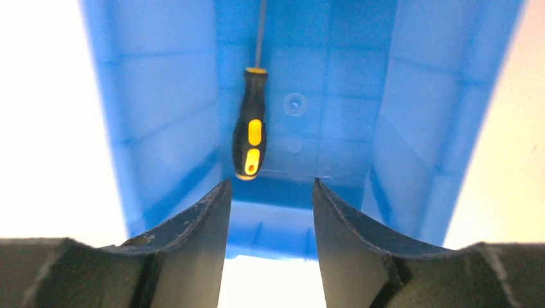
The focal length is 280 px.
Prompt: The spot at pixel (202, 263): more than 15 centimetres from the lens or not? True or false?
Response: false

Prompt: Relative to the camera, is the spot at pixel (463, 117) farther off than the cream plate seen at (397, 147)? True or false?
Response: not visible

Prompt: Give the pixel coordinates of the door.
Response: not in view

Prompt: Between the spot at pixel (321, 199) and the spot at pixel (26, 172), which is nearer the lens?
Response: the spot at pixel (321, 199)

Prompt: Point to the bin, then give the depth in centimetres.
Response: (418, 115), 14 centimetres

